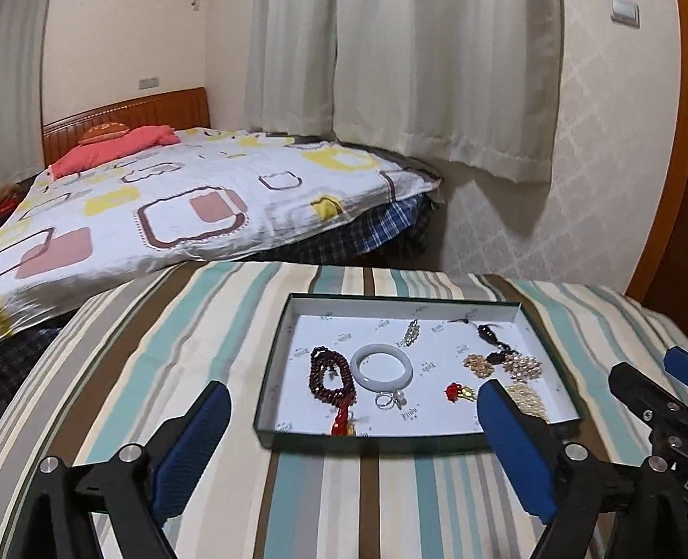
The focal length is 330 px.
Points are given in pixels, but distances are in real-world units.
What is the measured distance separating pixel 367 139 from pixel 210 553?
1223 mm

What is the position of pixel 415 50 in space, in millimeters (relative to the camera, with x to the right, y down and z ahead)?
(208, -702, 801)

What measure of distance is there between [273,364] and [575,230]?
2.955 ft

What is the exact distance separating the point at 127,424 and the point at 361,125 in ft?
3.843

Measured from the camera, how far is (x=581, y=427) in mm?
269

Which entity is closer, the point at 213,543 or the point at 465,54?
the point at 213,543

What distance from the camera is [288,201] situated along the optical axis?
81.1 cm

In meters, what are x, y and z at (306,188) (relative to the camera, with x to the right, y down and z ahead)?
(-0.104, -0.247, 0.865)

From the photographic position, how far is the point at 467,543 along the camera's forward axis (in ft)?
0.610

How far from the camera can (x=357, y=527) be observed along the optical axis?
8.08 inches

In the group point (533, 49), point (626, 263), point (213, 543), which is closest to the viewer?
point (213, 543)

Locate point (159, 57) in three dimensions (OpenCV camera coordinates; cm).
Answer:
(-146.3, -177.2, 182.7)

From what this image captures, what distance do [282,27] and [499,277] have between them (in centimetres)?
143.9

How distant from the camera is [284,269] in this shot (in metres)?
0.577

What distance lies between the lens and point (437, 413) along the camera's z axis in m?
0.306

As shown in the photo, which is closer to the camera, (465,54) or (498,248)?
(465,54)

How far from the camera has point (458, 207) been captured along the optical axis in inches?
41.60

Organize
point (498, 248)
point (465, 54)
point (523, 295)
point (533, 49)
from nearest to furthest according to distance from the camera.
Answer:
point (523, 295), point (533, 49), point (465, 54), point (498, 248)

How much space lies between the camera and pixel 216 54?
197.4 centimetres

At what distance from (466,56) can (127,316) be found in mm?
1063

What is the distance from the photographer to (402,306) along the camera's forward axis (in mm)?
429

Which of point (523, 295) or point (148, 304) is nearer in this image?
point (148, 304)

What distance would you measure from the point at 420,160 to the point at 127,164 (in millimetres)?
1352
